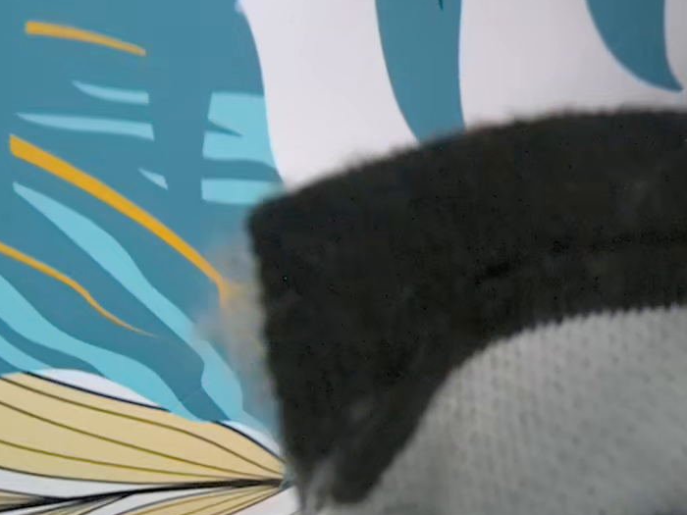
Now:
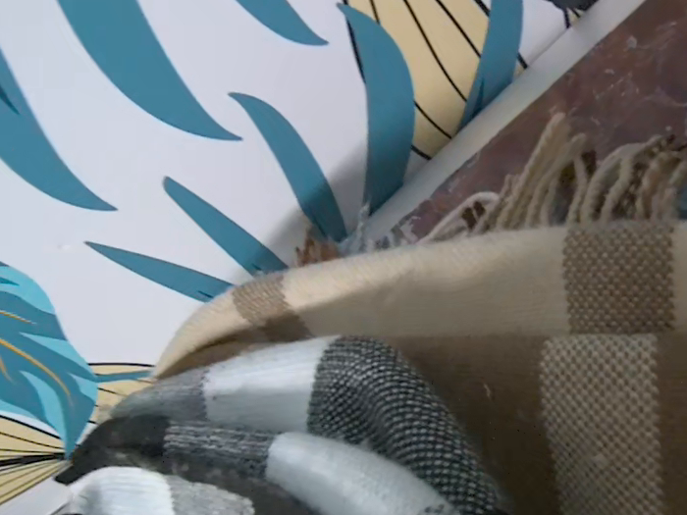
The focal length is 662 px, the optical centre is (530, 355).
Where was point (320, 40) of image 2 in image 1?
out of view
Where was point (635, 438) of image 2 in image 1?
out of view
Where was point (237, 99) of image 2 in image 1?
out of view
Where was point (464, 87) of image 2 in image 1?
out of view
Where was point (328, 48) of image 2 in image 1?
out of view
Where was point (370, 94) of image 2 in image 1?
out of view
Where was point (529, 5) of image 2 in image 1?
out of view
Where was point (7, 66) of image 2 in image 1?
out of view
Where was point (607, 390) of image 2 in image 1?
out of view
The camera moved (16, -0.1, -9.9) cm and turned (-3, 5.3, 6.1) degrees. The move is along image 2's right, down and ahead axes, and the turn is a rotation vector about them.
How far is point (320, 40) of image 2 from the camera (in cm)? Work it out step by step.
Match in image 1: out of view, so can't triangulate
Depth: about 29.3 cm
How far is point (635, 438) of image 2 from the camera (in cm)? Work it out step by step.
Match in image 1: out of view, so can't triangulate
Depth: about 16.5 cm
